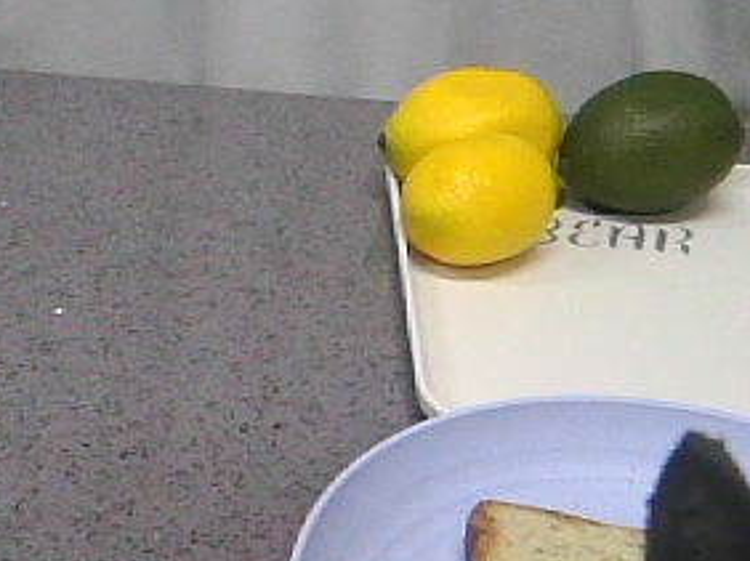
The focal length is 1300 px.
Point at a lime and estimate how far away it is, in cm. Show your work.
Position in the image: (652, 142)
Opposite edges: (572, 191), (727, 97)
Size in the image = sqrt((727 - 572)^2 + (191 - 97)^2) = 181 px
Physical size: about 8.1 cm
Distance = focal length * physical size / size in the image = 1300 * 8.1 / 181 = 58.2 cm
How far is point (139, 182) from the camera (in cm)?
63.8
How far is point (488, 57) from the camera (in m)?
0.755
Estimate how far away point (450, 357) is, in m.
0.507
